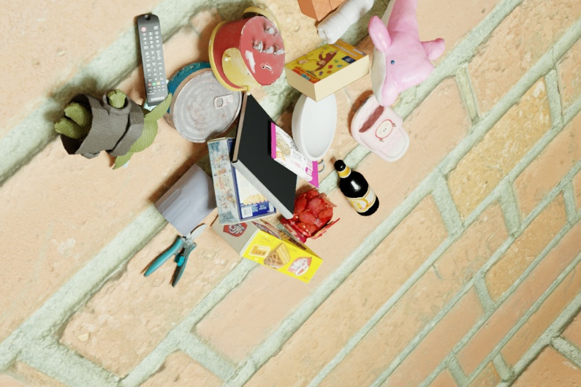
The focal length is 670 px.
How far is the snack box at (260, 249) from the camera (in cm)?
133.9
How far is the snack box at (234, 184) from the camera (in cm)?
117.8
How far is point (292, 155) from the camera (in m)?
1.27
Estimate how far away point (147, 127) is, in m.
1.07
